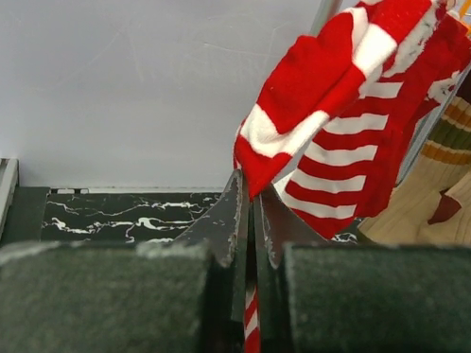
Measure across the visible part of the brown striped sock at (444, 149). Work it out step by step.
True size: about 5.5 cm
Opposite edges: (429, 138), (469, 167)
Apparent size = sqrt((469 - 429)^2 + (167 - 138)^2) = 49 px
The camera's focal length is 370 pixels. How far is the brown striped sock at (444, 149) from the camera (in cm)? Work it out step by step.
Distance from the camera = focal length * true size / apparent size = 370 * 5.5 / 49 = 41.5 cm
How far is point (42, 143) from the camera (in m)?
0.517
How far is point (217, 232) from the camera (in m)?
0.084
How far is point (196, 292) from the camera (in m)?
0.037
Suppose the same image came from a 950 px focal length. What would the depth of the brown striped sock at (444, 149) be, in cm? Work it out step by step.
Distance from the camera = focal length * true size / apparent size = 950 * 5.5 / 49 = 106.6 cm
